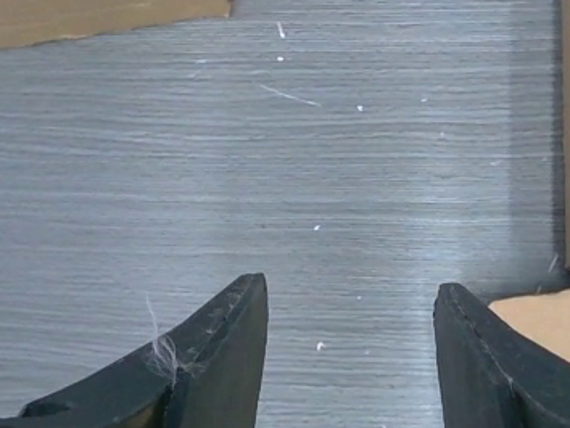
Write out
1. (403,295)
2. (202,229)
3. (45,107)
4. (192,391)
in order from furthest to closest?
(45,107)
(202,229)
(403,295)
(192,391)

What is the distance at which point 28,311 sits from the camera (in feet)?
1.242

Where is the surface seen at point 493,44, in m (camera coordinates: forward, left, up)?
(0.349, -0.119, 0.097)

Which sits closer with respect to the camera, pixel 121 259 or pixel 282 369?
pixel 282 369

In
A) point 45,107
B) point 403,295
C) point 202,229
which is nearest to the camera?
point 403,295

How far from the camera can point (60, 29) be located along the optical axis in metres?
0.384

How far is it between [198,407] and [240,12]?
0.324m

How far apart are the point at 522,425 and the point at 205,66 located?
13.23 inches

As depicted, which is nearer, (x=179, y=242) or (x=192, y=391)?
(x=192, y=391)

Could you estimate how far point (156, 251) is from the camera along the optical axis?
369 mm

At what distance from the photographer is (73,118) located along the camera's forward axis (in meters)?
0.388

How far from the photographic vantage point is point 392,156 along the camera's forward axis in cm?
35.2

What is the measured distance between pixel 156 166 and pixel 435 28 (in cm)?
18.0

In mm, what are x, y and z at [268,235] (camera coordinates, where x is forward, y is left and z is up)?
(359, 9, -12)

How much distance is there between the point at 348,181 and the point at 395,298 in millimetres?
71

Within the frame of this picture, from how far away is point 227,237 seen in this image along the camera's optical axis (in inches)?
14.30

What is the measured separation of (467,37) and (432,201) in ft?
0.320

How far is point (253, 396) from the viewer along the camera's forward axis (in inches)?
5.30

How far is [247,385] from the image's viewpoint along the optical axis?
0.410ft

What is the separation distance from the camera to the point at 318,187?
35.7 cm

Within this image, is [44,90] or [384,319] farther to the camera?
[44,90]

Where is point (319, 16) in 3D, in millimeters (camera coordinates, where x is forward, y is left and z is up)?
(369, -21, 116)

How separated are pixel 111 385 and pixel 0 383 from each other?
32.9cm
